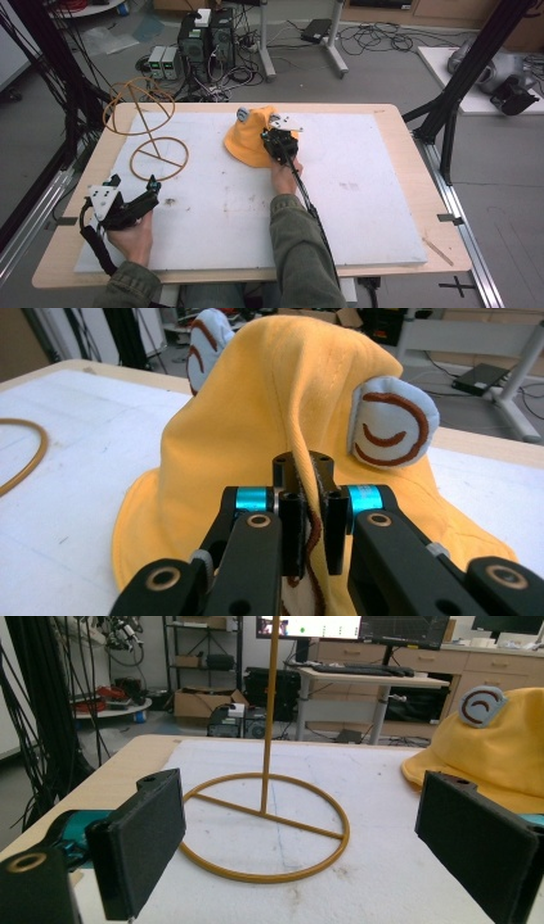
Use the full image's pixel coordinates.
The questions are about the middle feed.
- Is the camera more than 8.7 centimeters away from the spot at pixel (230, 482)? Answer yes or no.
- yes
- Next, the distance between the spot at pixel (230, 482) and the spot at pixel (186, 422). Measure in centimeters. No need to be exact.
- My estimate is 4 centimeters.
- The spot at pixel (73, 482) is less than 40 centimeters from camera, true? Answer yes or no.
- yes
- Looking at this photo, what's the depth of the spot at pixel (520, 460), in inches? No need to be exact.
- About 9 inches from the camera.
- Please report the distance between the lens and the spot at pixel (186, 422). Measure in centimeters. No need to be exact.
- Roughly 16 centimeters.
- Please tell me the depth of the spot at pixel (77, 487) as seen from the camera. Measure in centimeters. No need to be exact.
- Approximately 21 centimeters.
